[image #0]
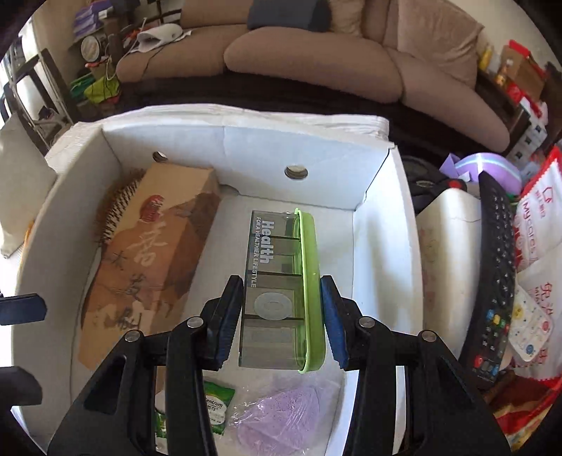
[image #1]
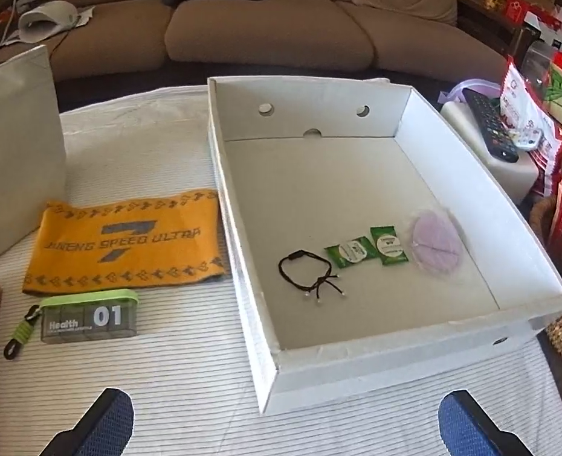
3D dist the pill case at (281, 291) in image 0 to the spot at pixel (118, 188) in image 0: 22.6 cm
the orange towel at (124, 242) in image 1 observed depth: 38.1 cm
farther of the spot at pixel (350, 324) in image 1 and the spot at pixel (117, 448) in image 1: The spot at pixel (350, 324) in image 1
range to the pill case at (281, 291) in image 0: 11.5 cm
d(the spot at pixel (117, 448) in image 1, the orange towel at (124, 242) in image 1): 32.2 cm
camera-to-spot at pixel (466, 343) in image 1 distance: 26.3 cm
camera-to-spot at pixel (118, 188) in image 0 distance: 20.3 cm
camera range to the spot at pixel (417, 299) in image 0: 11.9 cm
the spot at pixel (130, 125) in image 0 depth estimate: 16.5 cm
